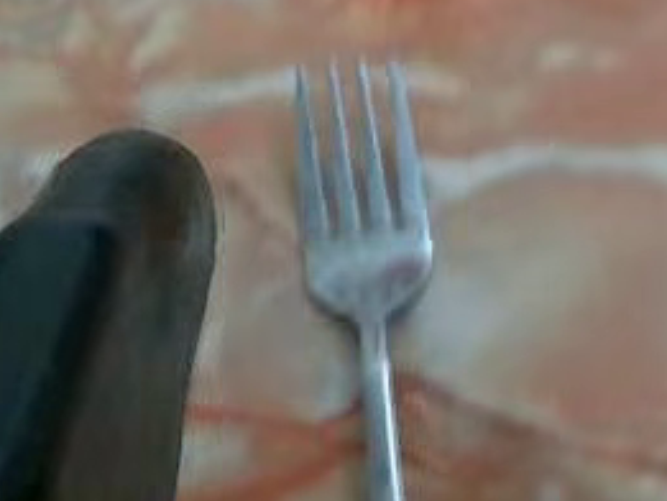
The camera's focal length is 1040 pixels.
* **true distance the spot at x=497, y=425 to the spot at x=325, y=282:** 4cm
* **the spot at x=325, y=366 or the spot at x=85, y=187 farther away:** The spot at x=325, y=366
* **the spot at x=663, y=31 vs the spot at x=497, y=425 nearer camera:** The spot at x=497, y=425
